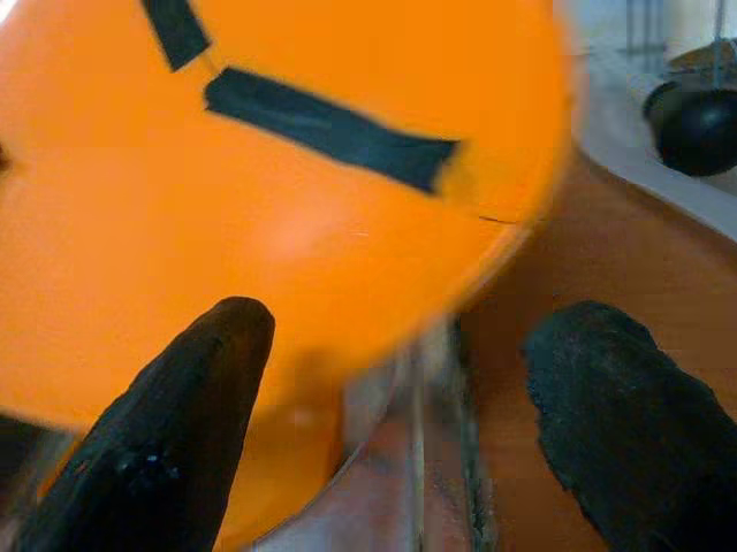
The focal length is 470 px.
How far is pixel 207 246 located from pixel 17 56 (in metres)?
0.114

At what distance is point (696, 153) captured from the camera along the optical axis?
0.252 metres

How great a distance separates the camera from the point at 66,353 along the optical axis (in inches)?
5.73

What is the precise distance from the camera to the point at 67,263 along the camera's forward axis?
0.159 metres

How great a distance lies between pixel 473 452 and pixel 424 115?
12.4 centimetres

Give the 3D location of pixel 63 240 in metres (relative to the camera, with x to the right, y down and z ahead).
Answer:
(-0.108, -0.011, 0.164)

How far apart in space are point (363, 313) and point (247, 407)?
50 mm

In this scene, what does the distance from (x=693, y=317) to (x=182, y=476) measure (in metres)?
0.232

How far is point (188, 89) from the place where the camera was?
16.4cm

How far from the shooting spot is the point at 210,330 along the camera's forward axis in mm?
81

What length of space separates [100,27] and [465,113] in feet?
0.475

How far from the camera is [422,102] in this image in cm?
13.5

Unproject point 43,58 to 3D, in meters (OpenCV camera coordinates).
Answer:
(-0.125, -0.083, 0.178)

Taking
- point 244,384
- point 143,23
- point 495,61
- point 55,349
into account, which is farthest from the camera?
point 143,23

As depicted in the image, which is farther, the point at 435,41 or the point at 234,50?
the point at 234,50

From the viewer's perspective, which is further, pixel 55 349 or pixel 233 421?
pixel 55 349

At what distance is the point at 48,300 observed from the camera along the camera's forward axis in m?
0.154

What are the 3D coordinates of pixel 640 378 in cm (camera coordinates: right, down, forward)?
(4.1, 1.6, 6.9)

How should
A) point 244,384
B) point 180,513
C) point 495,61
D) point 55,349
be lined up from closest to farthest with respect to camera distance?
1. point 180,513
2. point 244,384
3. point 495,61
4. point 55,349

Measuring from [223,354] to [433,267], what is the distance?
0.067 metres

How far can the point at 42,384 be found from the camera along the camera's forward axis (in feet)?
0.458

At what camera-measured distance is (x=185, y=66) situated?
0.540 ft

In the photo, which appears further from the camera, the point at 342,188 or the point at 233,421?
the point at 342,188
